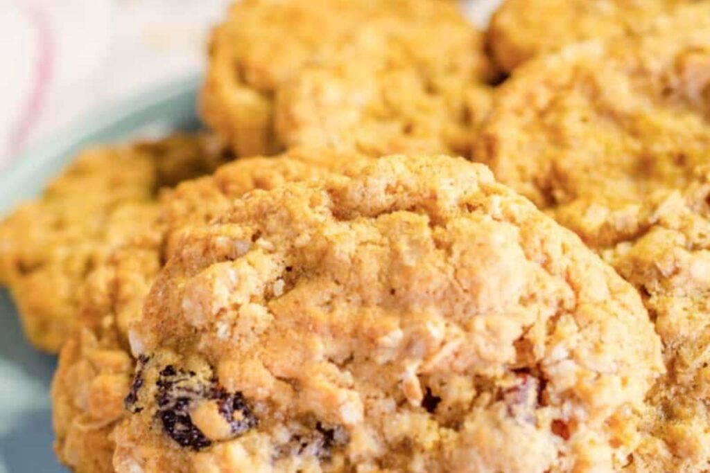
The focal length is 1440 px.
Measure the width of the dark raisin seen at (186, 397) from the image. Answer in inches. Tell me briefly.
To fit around the dark raisin seen at (186, 397), the fingers should spread 0.3 inches.

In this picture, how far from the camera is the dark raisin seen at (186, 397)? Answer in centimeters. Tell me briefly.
The estimated depth of the dark raisin seen at (186, 397) from the camera is 15.0 centimeters.

